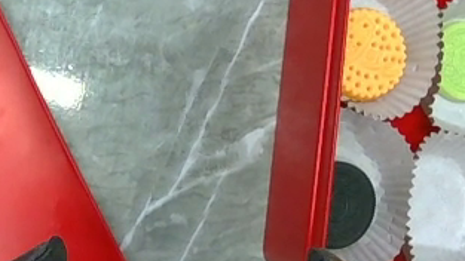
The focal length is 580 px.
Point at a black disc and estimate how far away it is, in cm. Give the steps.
Position in the image: (352, 193)
Opposite edges: (349, 245), (357, 167)
Size in the image = sqrt((357 - 349)^2 + (245 - 167)^2) = 78 px
Actual size ≈ 4.1 cm
Depth = focal length * actual size / size in the image = 580 * 4.1 / 78 = 30.5 cm
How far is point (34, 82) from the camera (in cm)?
27.0
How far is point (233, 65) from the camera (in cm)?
30.2
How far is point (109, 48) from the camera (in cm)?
28.6
